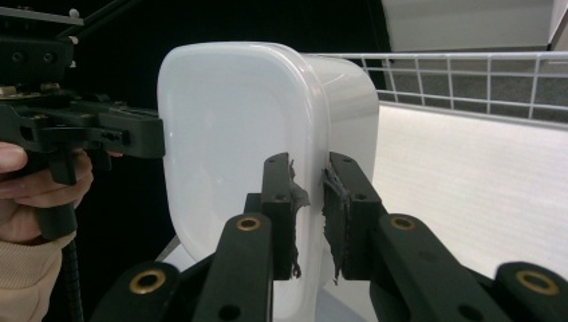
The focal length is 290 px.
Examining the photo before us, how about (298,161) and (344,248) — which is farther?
(298,161)

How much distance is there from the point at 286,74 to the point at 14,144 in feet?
0.621

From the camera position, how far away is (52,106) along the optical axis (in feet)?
0.632

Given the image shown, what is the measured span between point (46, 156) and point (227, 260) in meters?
0.217

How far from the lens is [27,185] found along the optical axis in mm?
199

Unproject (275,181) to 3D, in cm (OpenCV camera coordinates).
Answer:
(-0.2, 0.6, 8.6)

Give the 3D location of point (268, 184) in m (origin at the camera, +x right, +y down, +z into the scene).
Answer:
(-0.004, 0.006, 0.083)

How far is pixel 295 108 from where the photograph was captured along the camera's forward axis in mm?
109

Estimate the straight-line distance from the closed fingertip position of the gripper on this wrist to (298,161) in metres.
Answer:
0.009

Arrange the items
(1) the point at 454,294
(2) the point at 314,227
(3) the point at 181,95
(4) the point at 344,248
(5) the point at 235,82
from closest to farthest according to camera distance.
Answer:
(1) the point at 454,294 < (4) the point at 344,248 < (2) the point at 314,227 < (5) the point at 235,82 < (3) the point at 181,95

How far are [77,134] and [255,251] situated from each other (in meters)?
0.175

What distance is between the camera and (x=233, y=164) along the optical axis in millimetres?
166

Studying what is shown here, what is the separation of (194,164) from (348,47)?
139.5 centimetres

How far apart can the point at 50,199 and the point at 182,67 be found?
0.144 m

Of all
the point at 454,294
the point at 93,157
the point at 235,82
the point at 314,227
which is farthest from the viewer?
the point at 93,157

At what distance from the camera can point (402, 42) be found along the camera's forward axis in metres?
1.751

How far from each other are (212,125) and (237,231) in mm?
114

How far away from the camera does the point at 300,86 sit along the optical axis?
0.339ft

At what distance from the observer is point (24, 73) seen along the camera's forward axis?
0.608 feet

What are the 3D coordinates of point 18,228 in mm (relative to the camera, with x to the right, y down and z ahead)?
(-203, 51, 222)

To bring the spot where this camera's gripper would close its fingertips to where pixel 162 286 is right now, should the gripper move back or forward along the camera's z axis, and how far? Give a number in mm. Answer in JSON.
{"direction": "back", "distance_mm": 60}

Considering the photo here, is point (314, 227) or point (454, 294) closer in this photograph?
point (454, 294)

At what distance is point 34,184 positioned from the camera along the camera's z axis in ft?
0.660

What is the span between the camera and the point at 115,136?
19.4 centimetres

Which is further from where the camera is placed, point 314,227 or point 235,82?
point 235,82

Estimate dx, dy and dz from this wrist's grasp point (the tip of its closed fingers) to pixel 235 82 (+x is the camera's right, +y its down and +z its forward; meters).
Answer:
(-0.032, -0.047, 0.028)

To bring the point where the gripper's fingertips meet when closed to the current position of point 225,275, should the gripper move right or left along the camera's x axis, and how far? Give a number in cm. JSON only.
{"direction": "left", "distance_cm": 1.9}
